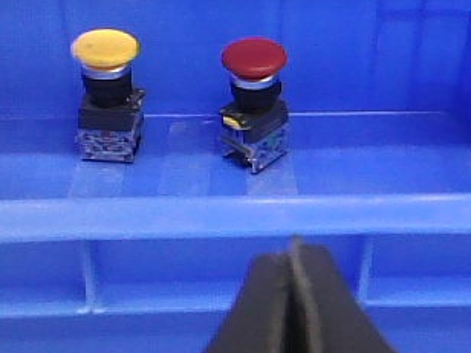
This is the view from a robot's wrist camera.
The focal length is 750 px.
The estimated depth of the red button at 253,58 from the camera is 0.42 m.
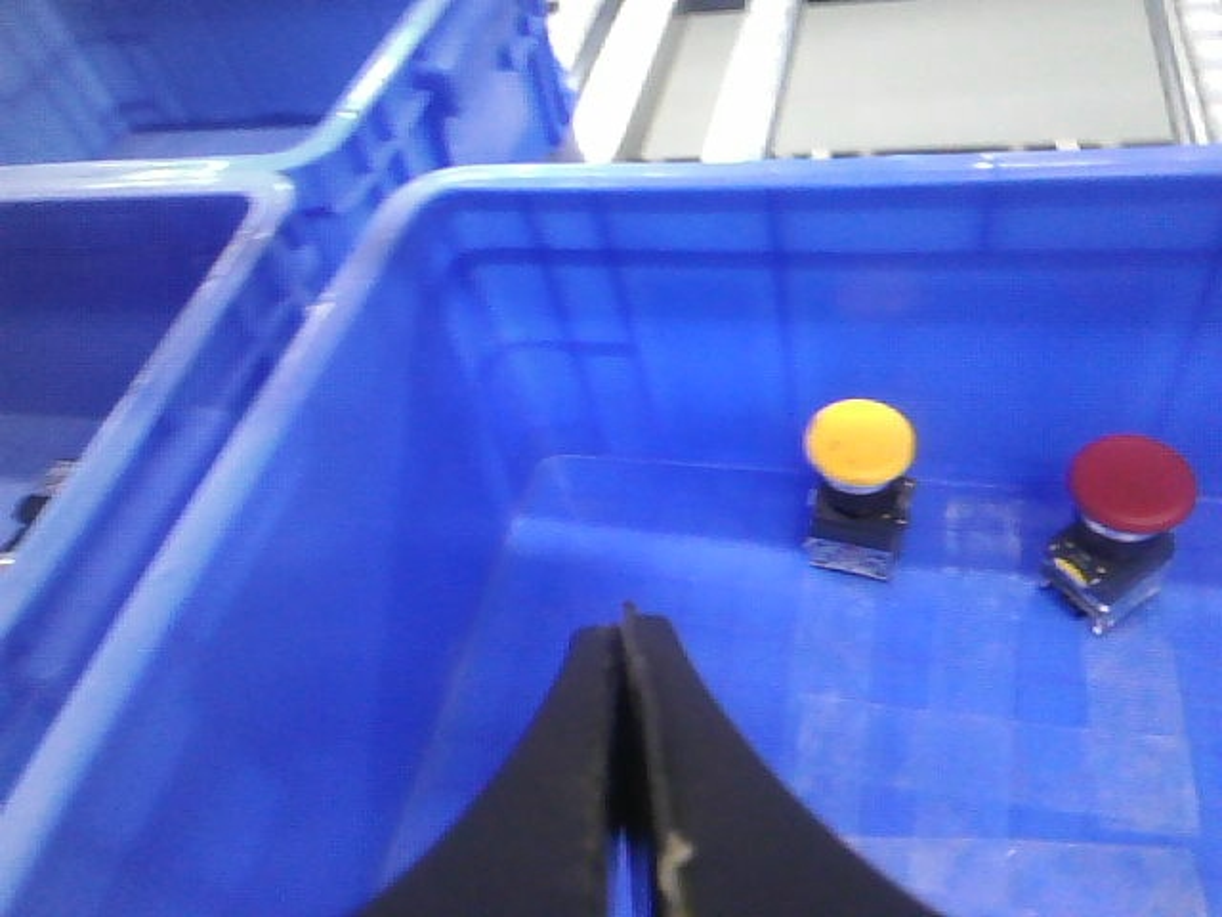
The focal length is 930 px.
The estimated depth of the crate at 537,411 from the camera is 0.42 m.
